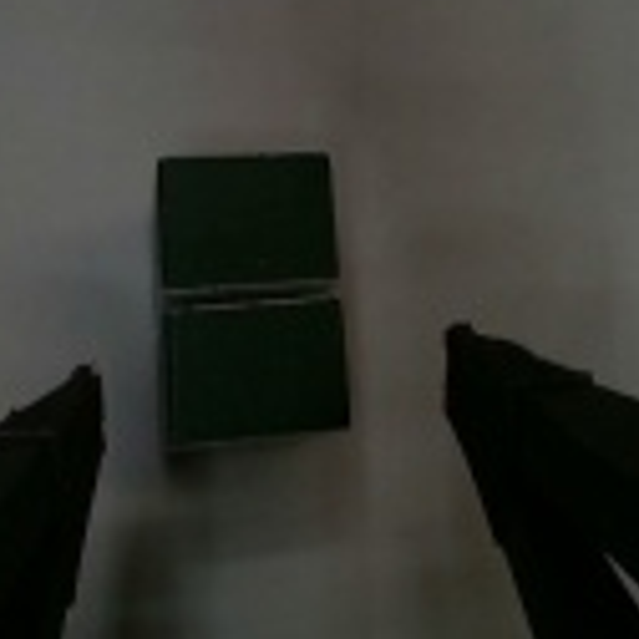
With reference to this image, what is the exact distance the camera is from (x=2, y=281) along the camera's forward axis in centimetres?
17.4

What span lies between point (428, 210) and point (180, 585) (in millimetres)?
89

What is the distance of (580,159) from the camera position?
8.16 inches

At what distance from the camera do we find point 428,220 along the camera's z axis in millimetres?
197

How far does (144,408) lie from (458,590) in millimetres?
79

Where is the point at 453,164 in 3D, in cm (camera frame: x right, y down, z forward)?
(3.3, -2.9, 20.0)

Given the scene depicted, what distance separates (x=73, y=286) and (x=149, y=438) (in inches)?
1.22

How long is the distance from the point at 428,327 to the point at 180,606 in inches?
2.97

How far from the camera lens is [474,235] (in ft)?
0.653

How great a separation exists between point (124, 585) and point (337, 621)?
4.8 cm

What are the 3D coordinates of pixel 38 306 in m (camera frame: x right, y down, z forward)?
(-0.063, -0.002, 0.175)

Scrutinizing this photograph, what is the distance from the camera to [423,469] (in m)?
0.191

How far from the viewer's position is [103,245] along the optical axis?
0.588 ft

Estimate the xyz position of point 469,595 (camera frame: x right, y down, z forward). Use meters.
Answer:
(0.034, 0.048, 0.190)

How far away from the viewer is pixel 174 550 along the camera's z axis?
0.177 metres

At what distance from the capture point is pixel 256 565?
180mm

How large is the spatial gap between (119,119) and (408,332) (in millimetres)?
78

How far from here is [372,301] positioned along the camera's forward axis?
0.629 feet
